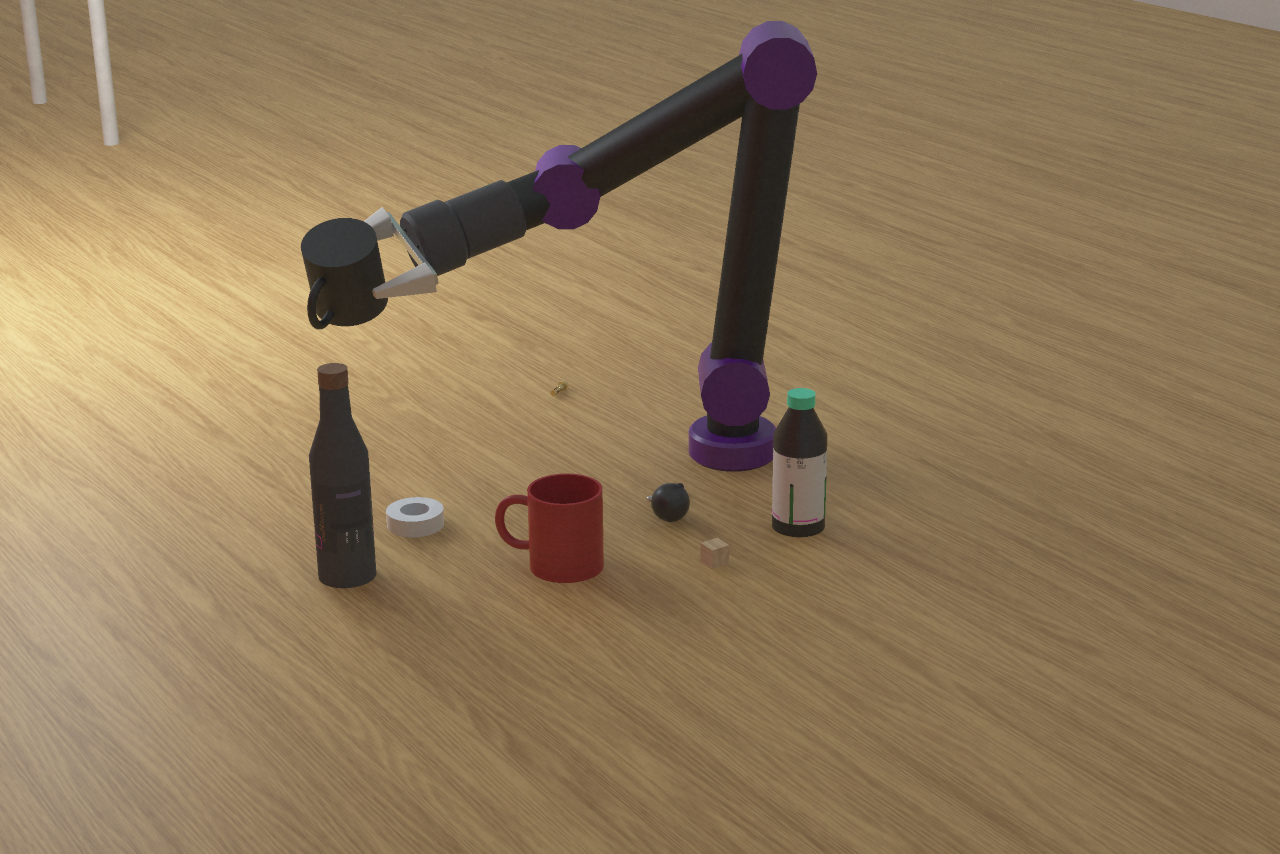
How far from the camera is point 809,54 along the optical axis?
7.129 ft

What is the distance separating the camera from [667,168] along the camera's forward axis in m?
3.53

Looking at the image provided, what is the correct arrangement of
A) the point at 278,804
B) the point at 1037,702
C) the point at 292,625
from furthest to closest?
the point at 292,625
the point at 1037,702
the point at 278,804

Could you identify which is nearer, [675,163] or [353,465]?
[353,465]

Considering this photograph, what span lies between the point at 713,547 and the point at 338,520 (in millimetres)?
388

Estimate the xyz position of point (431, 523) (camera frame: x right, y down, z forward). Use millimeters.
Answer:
(-226, 104, 2207)

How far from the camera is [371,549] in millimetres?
2103

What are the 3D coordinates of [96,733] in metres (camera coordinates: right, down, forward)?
(-0.491, 0.277, 1.842)

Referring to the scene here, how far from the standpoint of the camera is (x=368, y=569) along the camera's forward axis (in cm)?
210.4

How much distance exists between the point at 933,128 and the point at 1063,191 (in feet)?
1.45

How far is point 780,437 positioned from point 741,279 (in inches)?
8.51

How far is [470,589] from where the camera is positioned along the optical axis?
2.09m

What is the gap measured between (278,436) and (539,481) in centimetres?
47.5

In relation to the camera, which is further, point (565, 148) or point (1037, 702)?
point (565, 148)

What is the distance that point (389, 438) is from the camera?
2.46m

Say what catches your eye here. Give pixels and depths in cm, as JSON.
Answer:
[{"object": "bottle", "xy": [799, 468], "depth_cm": 216.5}]

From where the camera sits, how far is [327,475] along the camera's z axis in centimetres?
204.9

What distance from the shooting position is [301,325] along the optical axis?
282.1cm
